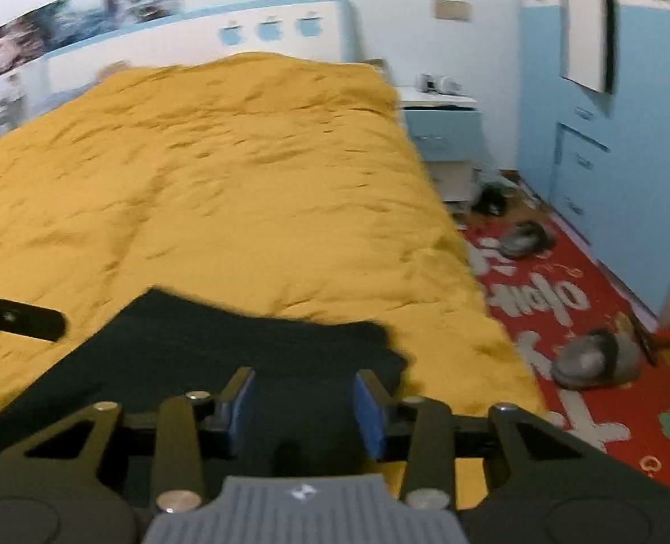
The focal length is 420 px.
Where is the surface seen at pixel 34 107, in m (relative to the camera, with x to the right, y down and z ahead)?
(-1.609, -0.907, 1.730)

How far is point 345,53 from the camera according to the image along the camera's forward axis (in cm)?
160.3

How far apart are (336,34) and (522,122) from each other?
94.2cm

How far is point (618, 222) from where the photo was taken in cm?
112.3

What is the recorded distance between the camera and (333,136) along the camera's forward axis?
2.851 ft

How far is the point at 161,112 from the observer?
1167 millimetres

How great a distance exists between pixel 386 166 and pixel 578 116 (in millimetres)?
1002

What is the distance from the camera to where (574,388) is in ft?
3.064

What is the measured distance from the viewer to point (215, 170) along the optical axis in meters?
0.719

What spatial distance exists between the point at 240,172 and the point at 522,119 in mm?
1592

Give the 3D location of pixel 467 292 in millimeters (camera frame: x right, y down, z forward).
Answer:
(139, 21, 429)

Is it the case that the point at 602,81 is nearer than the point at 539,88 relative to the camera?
Yes

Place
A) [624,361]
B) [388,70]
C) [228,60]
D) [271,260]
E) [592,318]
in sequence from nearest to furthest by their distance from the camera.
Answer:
1. [271,260]
2. [624,361]
3. [592,318]
4. [228,60]
5. [388,70]

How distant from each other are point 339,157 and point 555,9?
1.224 m

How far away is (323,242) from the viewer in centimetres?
46.8

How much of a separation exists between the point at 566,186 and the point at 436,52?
31.64 inches

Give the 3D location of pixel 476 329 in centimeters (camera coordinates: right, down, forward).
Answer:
(12.8, 5.2, 36.6)

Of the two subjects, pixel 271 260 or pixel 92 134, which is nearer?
pixel 271 260

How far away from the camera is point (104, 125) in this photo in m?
1.180

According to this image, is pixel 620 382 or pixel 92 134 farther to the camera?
pixel 92 134

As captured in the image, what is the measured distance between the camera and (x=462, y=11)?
154.7 centimetres

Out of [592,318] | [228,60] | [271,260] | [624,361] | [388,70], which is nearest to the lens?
[271,260]

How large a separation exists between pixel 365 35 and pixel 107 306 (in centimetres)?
167.8
